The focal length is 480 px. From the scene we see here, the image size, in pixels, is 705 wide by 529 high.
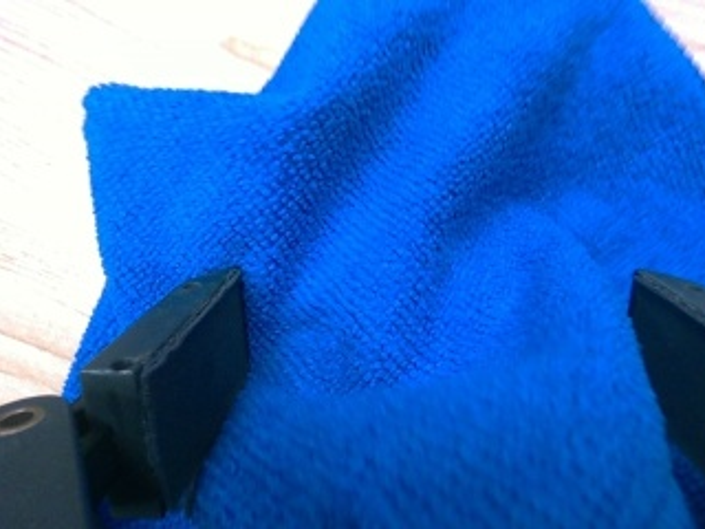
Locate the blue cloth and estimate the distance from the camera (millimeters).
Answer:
(446, 210), 103 millimeters

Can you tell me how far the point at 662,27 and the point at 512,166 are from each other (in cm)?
5.6

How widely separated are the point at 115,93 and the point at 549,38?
106 millimetres

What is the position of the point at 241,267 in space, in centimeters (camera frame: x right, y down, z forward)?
(-2.2, 0.1, 9.9)

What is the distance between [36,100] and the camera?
0.155 m

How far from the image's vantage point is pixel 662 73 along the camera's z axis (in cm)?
10.6

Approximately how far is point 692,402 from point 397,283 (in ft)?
0.180

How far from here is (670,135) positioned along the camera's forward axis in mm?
104

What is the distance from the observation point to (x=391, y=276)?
0.323ft

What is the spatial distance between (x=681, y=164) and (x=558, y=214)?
0.030 metres

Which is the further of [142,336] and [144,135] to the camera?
[144,135]

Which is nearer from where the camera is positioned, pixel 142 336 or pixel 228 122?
pixel 142 336

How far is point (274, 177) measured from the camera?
10.0cm

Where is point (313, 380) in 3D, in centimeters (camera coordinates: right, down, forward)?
(-0.7, 2.2, 9.3)

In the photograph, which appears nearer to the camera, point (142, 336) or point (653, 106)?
point (142, 336)

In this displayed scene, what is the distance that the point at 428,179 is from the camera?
0.105m

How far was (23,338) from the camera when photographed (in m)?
0.124

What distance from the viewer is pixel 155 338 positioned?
0.229 ft
